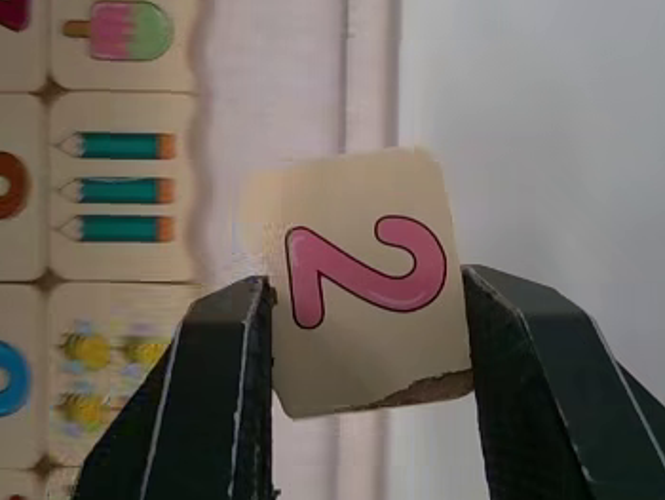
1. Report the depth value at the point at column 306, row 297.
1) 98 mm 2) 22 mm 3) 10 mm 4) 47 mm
1
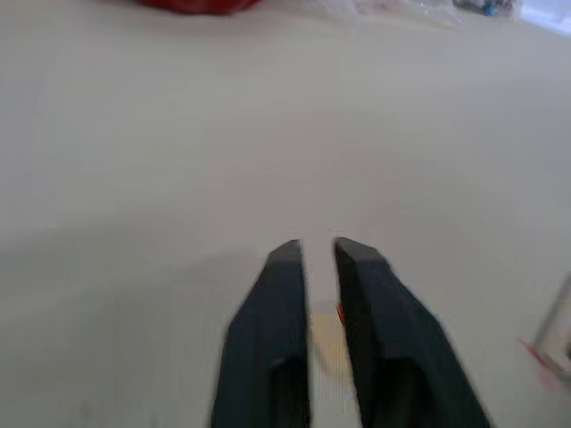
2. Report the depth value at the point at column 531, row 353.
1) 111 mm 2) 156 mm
2
